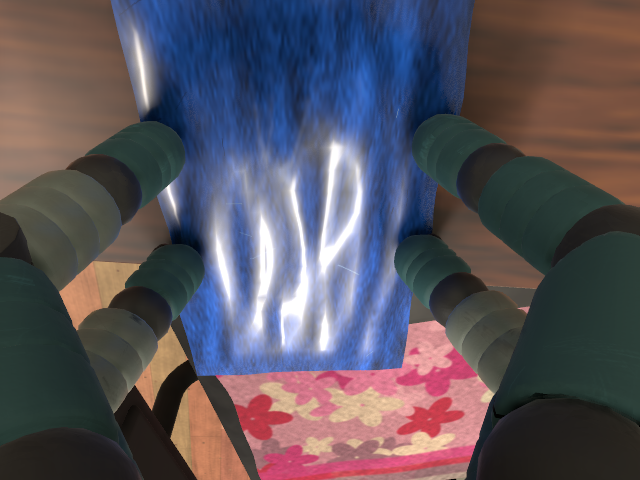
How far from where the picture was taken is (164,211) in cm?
13.1

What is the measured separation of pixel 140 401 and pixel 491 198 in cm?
46.1

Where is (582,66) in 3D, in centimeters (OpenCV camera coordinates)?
(6.6, -4.3, 11.6)

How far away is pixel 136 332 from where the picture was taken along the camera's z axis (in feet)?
0.353

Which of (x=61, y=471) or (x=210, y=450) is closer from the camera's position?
(x=61, y=471)

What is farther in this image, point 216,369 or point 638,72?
point 216,369

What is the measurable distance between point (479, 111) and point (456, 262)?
0.040 metres

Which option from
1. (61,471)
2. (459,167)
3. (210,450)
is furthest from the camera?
(210,450)

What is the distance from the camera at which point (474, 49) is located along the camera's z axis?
11.2 centimetres

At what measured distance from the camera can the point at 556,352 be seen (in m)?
0.053

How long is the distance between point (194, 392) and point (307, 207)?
4.614 feet

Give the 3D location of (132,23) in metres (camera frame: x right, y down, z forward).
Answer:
(-0.041, -0.047, 0.101)

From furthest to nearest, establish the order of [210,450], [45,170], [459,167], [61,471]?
[210,450], [45,170], [459,167], [61,471]

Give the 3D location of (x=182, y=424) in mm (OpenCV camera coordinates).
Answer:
(-447, 599, 1497)

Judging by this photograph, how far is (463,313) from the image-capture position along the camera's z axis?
0.112 m

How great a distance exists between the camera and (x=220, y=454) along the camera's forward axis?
161.9 cm

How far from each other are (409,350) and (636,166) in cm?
47.4

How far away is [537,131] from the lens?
125mm

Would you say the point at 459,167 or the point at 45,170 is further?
the point at 45,170

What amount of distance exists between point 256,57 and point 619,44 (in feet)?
0.290

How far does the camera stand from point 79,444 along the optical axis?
0.045 m

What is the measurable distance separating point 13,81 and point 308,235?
8.3 cm

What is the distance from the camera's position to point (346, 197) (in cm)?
13.1
